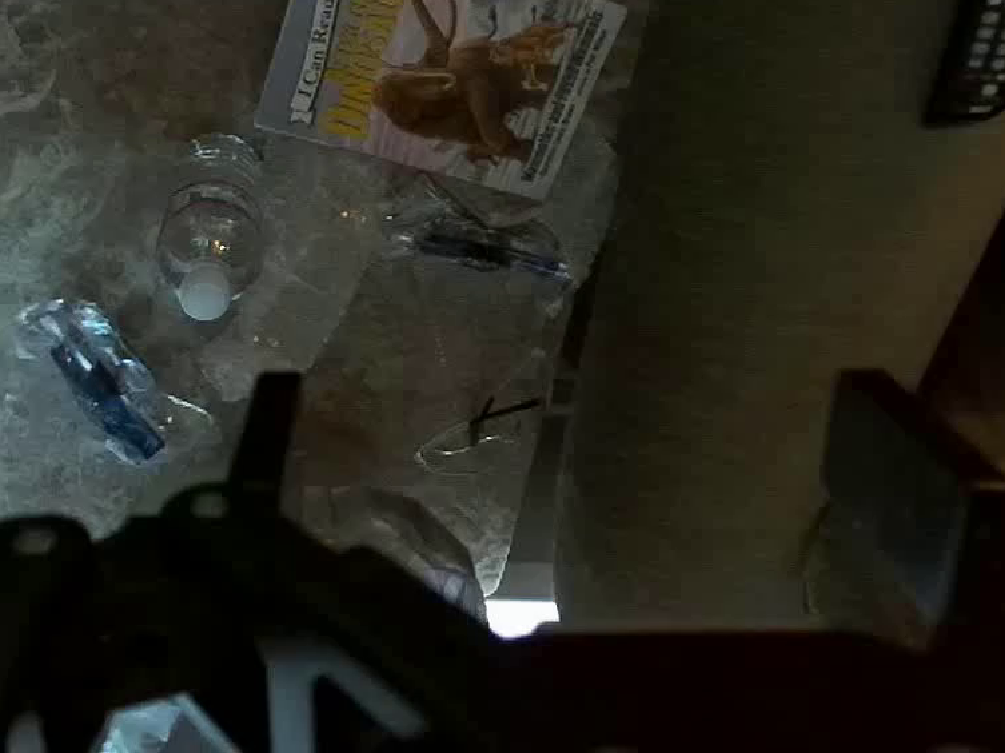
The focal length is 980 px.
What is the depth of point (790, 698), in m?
0.087
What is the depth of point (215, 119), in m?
0.698
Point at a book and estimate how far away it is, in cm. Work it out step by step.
Location: (443, 47)
Endpoints: (288, 10), (580, 116)
Span in the image = sqrt((580 - 288)**2 + (116 - 10)**2) = 311 px
Physical span ~ 22.3 cm
Distance from the camera = focal length * physical span / span in the image = 980 * 22.3 / 311 = 70.3 cm
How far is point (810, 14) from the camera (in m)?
0.599
